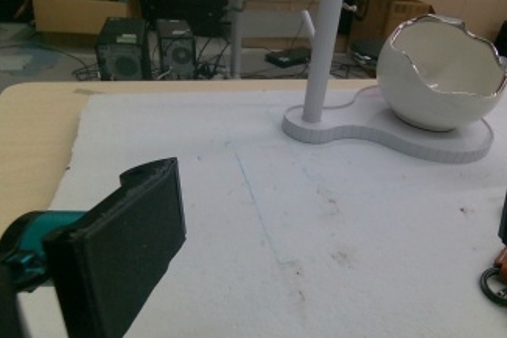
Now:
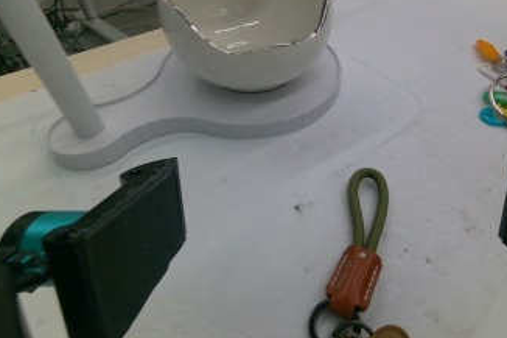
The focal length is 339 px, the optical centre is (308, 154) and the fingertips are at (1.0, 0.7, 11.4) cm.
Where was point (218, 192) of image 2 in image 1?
[400, 182]
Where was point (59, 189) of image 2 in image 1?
[288, 147]
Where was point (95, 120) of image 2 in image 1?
[319, 112]
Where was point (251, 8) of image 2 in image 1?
[431, 74]
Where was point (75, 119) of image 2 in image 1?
[308, 106]
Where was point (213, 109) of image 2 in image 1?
[398, 130]
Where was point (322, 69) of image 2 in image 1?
[476, 131]
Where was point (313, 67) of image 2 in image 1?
[469, 128]
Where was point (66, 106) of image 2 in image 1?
[308, 95]
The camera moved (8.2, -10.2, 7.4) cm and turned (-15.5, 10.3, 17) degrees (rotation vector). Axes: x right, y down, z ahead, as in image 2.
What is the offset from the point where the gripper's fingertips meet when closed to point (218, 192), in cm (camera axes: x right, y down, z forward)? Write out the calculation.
Match in image 1: (400, 182)
Lens distortion: small
With the camera's turn undone = (400, 182) rotated by (15.5, -10.3, -17) degrees = (329, 72)
Disparity in y = 72 − 192 = -120 px
Pixels from centre = 72 − 154 = -82 px
Depth = (focal length × move down − pixels from centre × move ahead) ÷ disparity = (339 × (-10.2) − (-82) × 7.4) ÷ (-120) = (-3457.8 − (-606.8)) ÷ (-120) = -2851 ÷ (-120) = 23.8 cm
Right of the camera = (x − centre x) × depth ÷ focal length = (218 − 308) × 23.8 ÷ 339 = -6.3 cm
Down from the camera = (y − centre y) × depth ÷ focal length = (192 − 154) × 23.8 ÷ 339 = 2.7 cm
From the fingertips = (right, down, depth) − fingertips = (-6.3, 2.7, 23.8) − (1.0, 0.7, 11.4) = (-7.3, 2.0, 12.4) cm
Is that point where the fingertips would close? no
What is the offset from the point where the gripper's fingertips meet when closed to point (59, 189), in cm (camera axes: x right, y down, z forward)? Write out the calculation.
Match in image 1: (288, 147)
Lens distortion: small
With the camera's turn undone = (288, 147) rotated by (15.5, -10.3, -17) degrees = (208, 68)
Disparity in x = 208 − 59 = 149 px
Pixels from centre = 208 − 308 = -100 px
Depth = (focal length × move right − pixels from centre × move ahead) ÷ disparity = (339 × 8.2 − (-100) × 7.4) ÷ 149 = (2779.8 − (-740)) ÷ 149 = 3519.8 ÷ 149 = 23.6 cm
Right of the camera ≈ -17.5 cm
Down from the camera ≈ 2.5 cm
From the fingertips = (right, down, depth) − fingertips = (-17.5, 2.5, 23.6) − (1.0, 0.7, 11.4) = (-18.5, 1.8, 12.2) cm
Is that point where the fingertips would close? no
